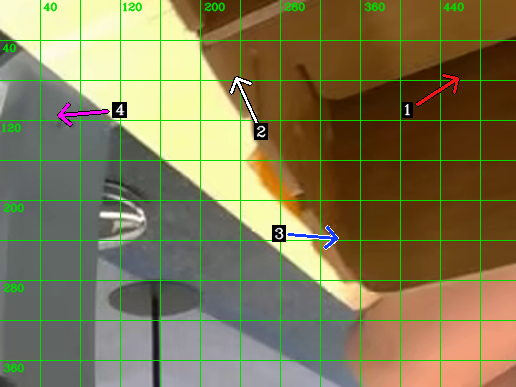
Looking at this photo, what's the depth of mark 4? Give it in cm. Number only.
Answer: 141.4
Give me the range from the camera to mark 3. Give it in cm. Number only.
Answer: 22.9
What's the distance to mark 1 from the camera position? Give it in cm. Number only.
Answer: 23.9
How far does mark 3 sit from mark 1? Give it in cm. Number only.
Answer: 5.2
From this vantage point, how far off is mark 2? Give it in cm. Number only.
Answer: 19.5
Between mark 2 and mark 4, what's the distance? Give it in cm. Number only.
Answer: 126.8
